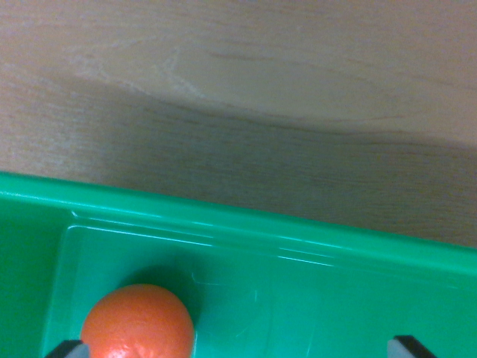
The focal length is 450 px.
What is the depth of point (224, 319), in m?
0.343
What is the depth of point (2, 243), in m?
0.275
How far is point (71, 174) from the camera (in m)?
0.344
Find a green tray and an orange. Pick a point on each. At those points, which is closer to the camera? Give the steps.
Green tray: pixel (270, 285), depth: about 34.5 cm
Orange: pixel (139, 321), depth: about 27.7 cm
Depths: 27.7 < 34.5
Closer: orange
